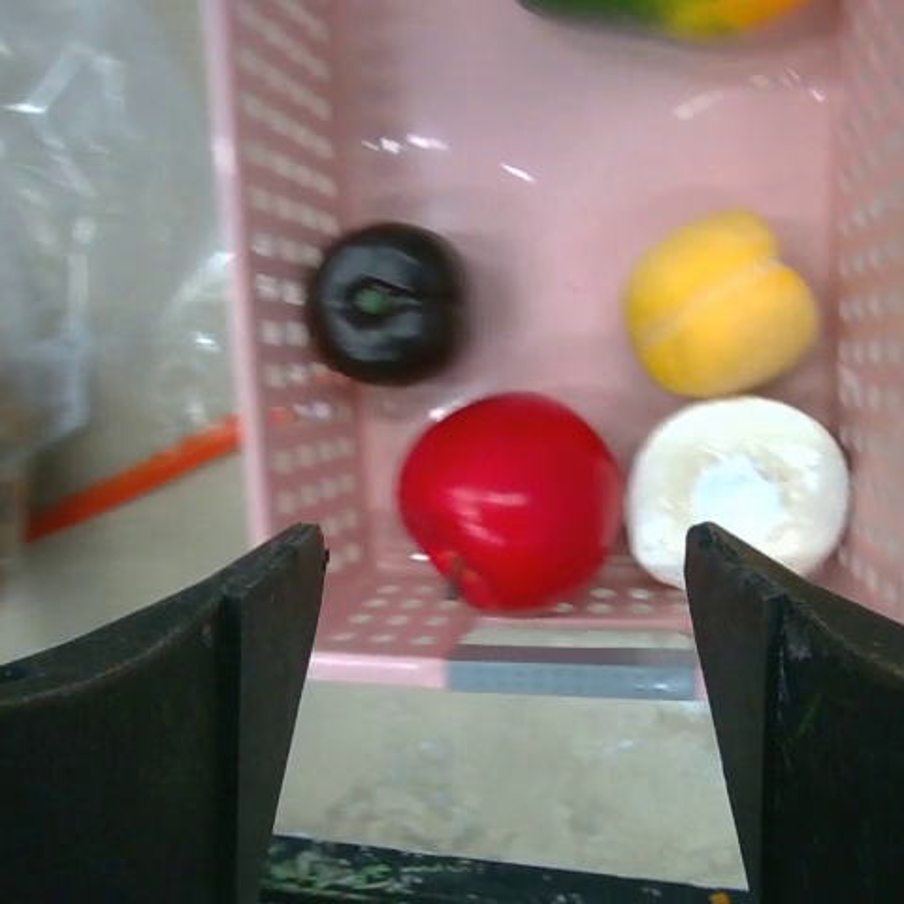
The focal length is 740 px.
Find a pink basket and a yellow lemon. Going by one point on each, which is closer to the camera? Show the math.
Pink basket: pixel (554, 145), depth ≈ 28.8 cm
Yellow lemon: pixel (720, 319), depth ≈ 23.6 cm
Comparison: 23.6 < 28.8
Closer to the camera: yellow lemon
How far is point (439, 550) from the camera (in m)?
0.25
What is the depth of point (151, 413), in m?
0.34
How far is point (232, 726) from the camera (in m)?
0.10
